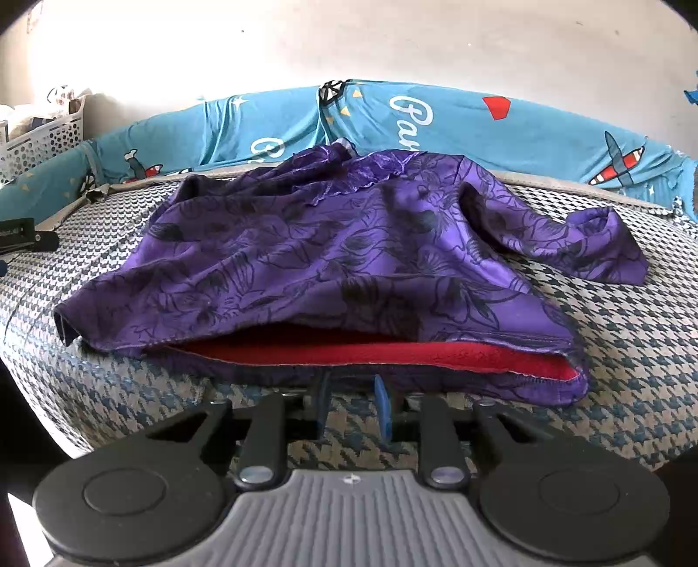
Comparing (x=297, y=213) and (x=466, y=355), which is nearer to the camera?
(x=466, y=355)

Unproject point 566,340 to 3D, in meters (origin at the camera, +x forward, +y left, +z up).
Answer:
(0.173, -0.134, -0.024)

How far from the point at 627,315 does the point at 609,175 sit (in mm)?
468

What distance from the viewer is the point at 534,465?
0.178 ft

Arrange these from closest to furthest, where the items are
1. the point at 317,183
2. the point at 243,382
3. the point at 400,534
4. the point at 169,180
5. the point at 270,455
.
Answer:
1. the point at 400,534
2. the point at 270,455
3. the point at 243,382
4. the point at 317,183
5. the point at 169,180

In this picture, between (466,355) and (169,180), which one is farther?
(169,180)

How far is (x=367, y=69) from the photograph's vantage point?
0.58 meters

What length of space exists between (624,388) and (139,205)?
771mm

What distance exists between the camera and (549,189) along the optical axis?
51.5cm

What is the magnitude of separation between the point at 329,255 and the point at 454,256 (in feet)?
0.41

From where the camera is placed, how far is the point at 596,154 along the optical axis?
0.49m

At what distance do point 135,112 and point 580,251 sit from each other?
1.05 metres

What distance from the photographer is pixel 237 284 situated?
0.29m

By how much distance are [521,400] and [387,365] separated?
93mm

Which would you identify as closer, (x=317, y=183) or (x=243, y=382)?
(x=243, y=382)

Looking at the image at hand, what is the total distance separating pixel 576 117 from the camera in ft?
1.56

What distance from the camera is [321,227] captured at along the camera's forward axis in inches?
14.97

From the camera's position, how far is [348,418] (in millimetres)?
196

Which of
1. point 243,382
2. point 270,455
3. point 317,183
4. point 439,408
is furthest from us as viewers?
point 317,183

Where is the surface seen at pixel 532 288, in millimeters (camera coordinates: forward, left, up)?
(252, -154, 12)

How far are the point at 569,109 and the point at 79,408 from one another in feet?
3.28

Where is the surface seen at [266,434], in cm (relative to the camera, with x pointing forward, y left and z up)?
(7.1, 2.0, -3.1)

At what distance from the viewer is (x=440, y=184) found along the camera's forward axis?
0.46 metres
